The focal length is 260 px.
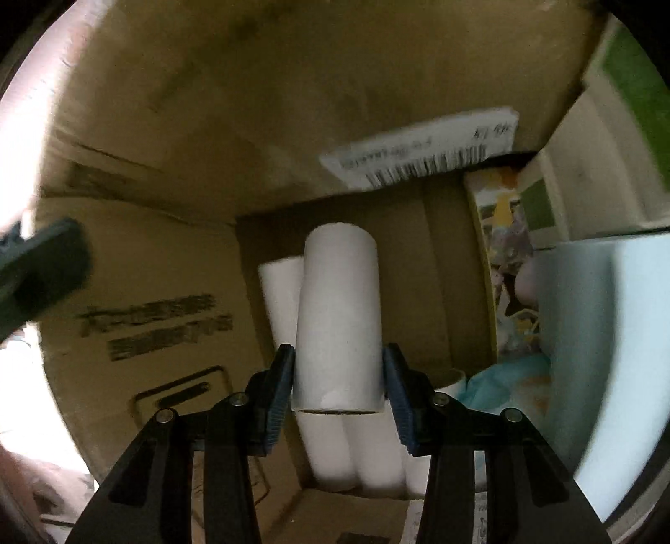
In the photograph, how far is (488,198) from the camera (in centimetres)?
10.8

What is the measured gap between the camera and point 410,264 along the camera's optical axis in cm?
14.3

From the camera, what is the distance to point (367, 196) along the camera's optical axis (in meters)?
0.16

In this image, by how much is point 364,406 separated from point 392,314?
0.222ft

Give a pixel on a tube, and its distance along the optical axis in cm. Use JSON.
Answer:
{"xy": [338, 318], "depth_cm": 10.6}

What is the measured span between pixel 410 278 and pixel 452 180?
0.201 ft

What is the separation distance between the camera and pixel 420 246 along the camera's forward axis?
0.14 m

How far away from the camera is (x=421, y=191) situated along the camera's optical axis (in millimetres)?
133

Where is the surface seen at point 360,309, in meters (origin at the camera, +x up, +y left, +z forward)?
(-0.012, -0.011, 0.109)

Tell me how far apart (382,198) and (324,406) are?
0.391ft

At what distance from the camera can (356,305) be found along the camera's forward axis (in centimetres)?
10.9

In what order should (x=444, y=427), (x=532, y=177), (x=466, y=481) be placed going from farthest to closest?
(x=532, y=177) > (x=444, y=427) > (x=466, y=481)

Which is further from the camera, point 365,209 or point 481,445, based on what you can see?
point 365,209

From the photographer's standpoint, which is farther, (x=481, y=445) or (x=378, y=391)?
(x=378, y=391)

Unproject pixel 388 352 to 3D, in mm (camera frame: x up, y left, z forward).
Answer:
(-32, -24, 110)

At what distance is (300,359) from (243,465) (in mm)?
59

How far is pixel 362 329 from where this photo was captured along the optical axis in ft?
0.35

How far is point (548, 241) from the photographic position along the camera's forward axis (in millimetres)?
85
